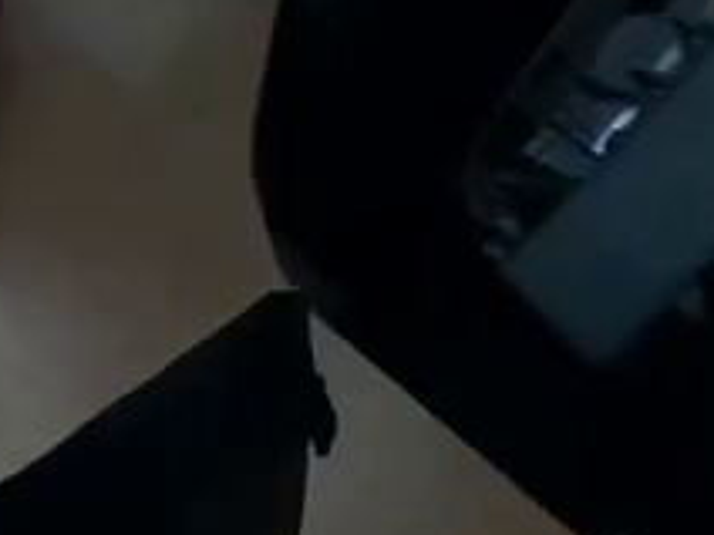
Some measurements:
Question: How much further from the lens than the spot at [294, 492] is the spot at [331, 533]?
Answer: The spot at [331, 533] sits 8.7 cm further back.

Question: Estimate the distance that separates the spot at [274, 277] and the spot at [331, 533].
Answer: My estimate is 4.4 cm.

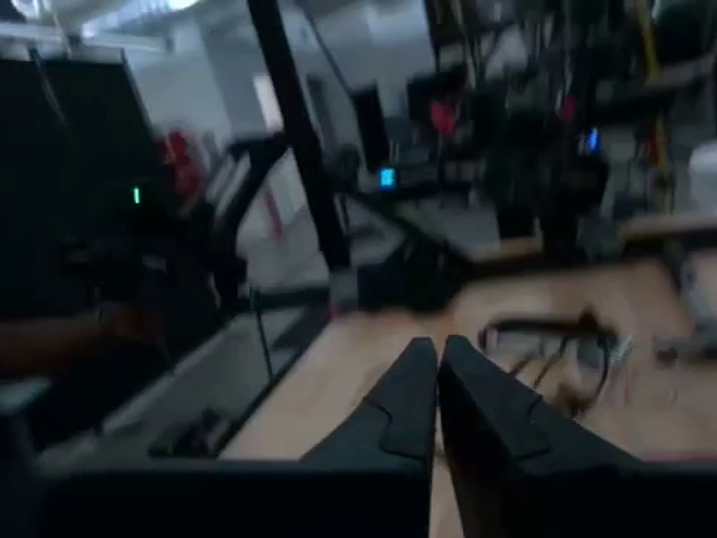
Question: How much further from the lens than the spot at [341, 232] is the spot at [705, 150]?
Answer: The spot at [705, 150] sits 110.1 cm further back.

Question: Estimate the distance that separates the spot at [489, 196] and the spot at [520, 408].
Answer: My estimate is 49.1 cm.

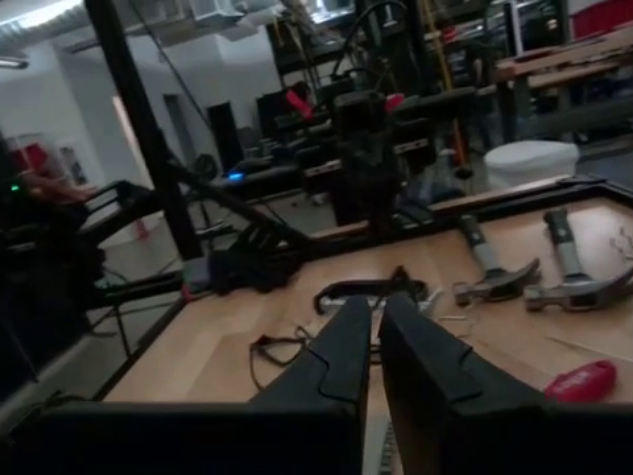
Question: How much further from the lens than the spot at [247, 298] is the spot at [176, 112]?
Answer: The spot at [176, 112] sits 311.8 cm further back.

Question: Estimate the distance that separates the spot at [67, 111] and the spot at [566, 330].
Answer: My estimate is 413.3 cm.

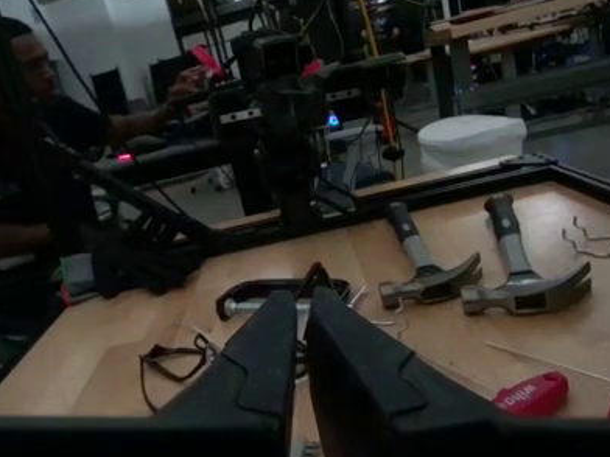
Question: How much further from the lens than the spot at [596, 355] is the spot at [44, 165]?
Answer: The spot at [44, 165] sits 31.0 cm further back.

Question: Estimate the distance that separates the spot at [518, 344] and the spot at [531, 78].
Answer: My estimate is 238.4 cm.

